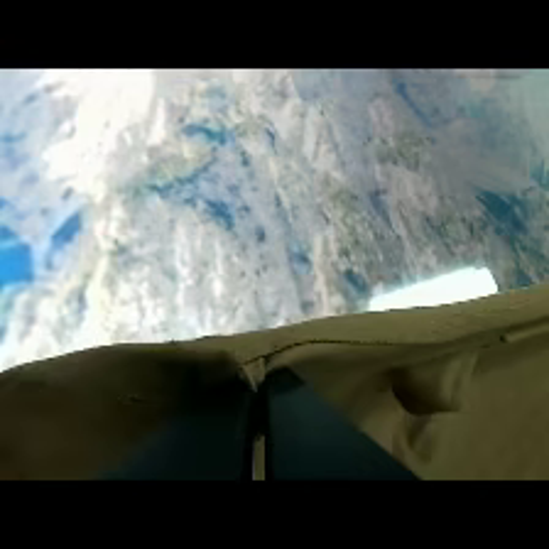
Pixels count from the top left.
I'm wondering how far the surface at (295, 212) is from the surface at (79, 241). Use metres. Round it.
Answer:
approximately 0.16 metres
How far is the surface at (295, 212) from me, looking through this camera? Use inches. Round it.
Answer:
approximately 18 inches
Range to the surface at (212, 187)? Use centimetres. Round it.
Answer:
approximately 44 centimetres
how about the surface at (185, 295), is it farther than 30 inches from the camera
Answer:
nope
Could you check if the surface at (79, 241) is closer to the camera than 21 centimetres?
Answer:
nope
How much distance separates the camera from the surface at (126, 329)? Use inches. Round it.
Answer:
approximately 15 inches
